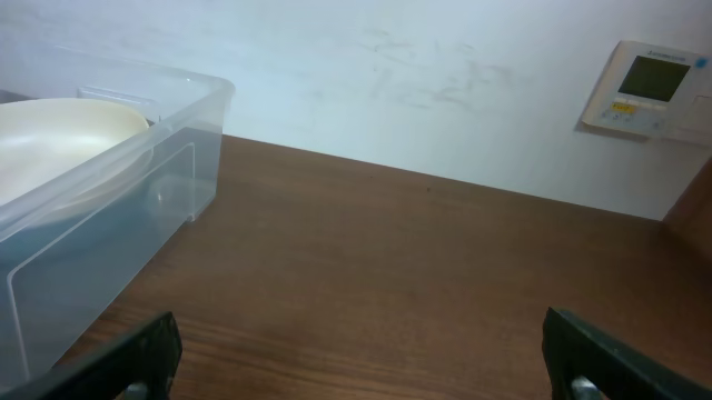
Input: Where in the image do you see a small control panel, and how far from the camera (in millimeters)?
Output: (652, 90), 551 millimetres
Input: Give a pixel on the white wall, and its distance along the optical axis in millimeters.
Output: (388, 67), 562 millimetres
